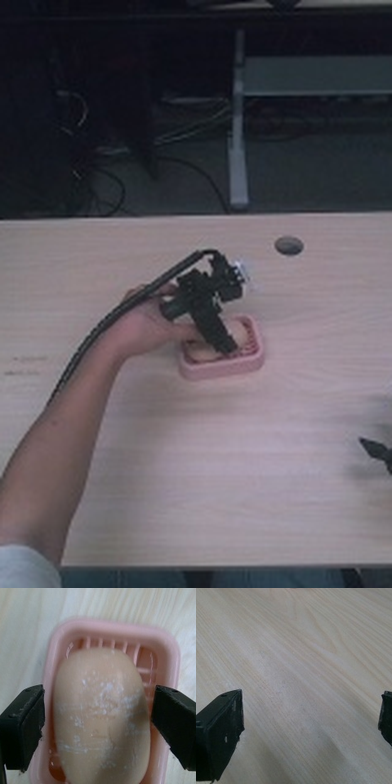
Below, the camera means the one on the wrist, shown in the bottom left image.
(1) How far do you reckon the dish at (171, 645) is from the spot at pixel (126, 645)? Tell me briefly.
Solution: Somewhere around 2.9 cm.
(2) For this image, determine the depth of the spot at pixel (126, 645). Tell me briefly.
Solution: Roughly 12.6 cm.
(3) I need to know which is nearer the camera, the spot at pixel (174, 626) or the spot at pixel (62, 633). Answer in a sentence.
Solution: The spot at pixel (62, 633) sits closer.
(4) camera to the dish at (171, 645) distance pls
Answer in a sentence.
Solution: It's about 11.5 cm away.
